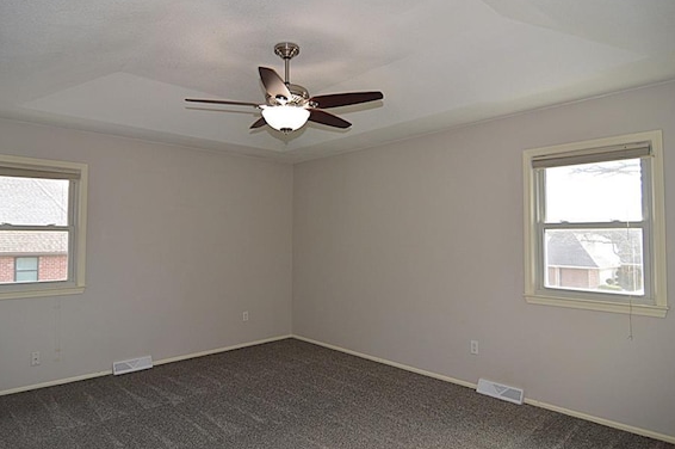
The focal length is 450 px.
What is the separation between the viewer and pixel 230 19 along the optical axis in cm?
267

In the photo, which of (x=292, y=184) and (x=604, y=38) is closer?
(x=604, y=38)

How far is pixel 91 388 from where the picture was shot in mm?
4137

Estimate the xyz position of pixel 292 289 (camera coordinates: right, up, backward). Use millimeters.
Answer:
(-640, -923, -6351)

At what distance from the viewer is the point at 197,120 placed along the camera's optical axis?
459cm

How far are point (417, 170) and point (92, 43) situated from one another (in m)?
3.23

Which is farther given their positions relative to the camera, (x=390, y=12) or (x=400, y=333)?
(x=400, y=333)

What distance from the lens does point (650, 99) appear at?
11.0 feet

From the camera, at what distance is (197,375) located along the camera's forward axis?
4.57 meters

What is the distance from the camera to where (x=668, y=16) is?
238cm

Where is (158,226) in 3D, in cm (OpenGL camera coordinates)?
(-204, -2, -501)

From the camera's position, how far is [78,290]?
4412 millimetres

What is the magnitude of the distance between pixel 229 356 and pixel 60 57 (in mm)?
3629

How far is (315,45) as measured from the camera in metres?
3.05

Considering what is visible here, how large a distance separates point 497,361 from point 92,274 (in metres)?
4.06

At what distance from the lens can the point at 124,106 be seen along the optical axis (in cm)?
408

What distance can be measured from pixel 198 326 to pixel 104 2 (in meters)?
3.93

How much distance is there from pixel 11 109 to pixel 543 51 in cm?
425

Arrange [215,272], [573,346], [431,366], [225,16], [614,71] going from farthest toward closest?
1. [215,272]
2. [431,366]
3. [573,346]
4. [614,71]
5. [225,16]

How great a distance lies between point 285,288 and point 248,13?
430 centimetres

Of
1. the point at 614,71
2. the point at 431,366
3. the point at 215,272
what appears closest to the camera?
the point at 614,71

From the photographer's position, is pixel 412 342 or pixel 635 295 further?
pixel 412 342

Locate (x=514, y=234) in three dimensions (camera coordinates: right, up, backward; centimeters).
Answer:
(158, -9, -407)
